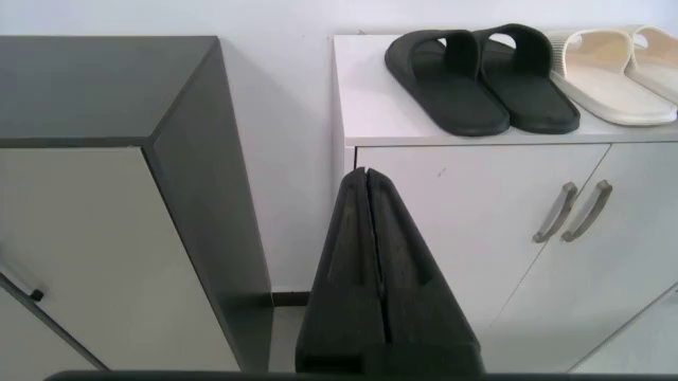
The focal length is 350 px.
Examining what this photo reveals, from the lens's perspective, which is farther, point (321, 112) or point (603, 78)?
point (321, 112)

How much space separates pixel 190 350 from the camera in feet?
1.673

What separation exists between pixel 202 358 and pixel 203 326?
105mm

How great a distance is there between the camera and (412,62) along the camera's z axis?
0.324m

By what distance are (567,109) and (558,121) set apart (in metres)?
0.019

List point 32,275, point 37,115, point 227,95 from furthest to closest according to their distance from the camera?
point 227,95, point 32,275, point 37,115

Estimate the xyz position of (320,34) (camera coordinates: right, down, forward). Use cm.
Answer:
(-2.3, -20.5, 43.9)

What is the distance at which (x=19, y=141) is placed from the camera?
0.262 metres

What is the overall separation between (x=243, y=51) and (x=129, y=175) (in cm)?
24.7

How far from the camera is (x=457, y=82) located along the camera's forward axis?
295 millimetres

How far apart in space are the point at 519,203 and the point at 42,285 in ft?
1.664

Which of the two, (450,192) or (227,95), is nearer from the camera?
(450,192)

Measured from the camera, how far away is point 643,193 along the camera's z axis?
1.006ft

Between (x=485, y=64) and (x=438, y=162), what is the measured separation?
0.403 ft

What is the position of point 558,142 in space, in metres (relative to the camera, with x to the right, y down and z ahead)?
(0.169, -0.041, 0.263)

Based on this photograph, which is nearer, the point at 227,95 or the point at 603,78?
the point at 603,78

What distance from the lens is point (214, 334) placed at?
1.570 feet

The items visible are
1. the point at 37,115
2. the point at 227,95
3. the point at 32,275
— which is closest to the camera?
the point at 37,115

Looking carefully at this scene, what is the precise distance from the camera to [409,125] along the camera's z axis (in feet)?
0.886

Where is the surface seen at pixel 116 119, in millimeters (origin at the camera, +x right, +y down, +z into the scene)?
(-182, -62, 281)

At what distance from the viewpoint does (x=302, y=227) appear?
693 mm

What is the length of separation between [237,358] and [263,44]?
46.4 cm

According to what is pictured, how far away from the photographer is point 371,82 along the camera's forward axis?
32.4cm
